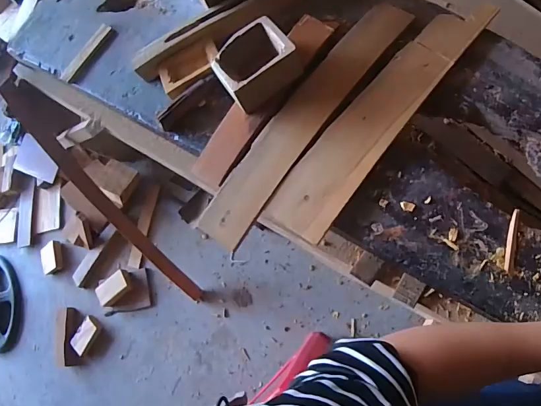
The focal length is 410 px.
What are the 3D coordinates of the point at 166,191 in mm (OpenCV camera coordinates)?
(-350, -48, 1322)

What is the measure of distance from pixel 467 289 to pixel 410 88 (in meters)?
0.280

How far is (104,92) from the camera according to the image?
0.654 metres

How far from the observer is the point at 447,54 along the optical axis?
51.1 centimetres

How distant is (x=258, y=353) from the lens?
114.5 cm

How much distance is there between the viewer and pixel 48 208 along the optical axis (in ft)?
4.683

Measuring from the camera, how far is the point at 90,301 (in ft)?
4.239

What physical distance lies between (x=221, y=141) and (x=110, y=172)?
2.932ft

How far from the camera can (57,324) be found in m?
1.268

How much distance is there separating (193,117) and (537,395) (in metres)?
0.719

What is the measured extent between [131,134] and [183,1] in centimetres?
25.2

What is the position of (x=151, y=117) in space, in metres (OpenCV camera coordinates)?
(-0.194, -0.137, 0.615)

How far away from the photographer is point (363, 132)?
1.676 ft

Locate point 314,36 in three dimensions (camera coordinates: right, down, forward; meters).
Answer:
(0.049, -0.242, 0.555)

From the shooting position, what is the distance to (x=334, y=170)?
0.504m

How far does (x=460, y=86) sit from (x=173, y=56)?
1.399 ft

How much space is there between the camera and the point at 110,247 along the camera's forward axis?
130.8cm
